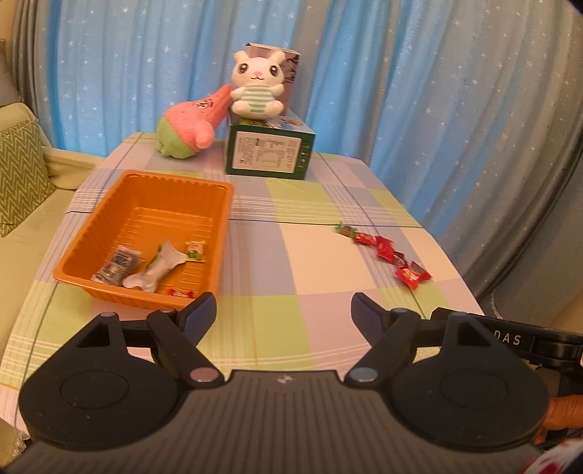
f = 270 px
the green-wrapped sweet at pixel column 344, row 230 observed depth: 22 in.
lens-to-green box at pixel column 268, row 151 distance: 25 in.
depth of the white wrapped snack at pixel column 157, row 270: 14 in.
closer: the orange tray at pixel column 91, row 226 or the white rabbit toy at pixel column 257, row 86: The orange tray.
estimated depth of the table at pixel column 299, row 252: 19 in.
